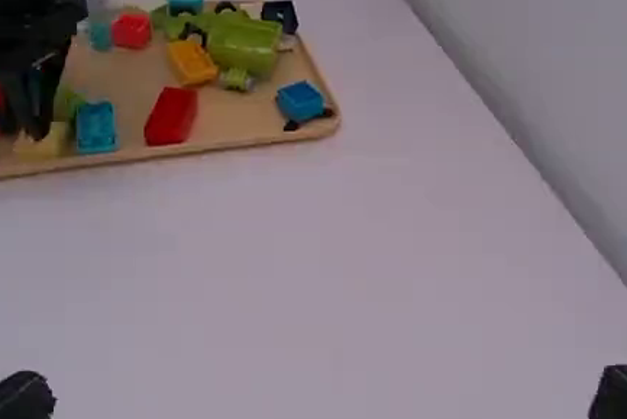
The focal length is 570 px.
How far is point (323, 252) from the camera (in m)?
0.440
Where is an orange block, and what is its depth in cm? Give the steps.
Location: (191, 61)
Edge pixels: (174, 73), (204, 51)
Size in the image = sqrt((204 - 174)**2 + (73 - 51)**2) = 37 px
Actual size ~ 3.9 cm
Depth = focal length * actual size / size in the image = 570 * 3.9 / 37 = 60.1 cm
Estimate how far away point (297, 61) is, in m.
0.625
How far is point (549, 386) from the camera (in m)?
0.376
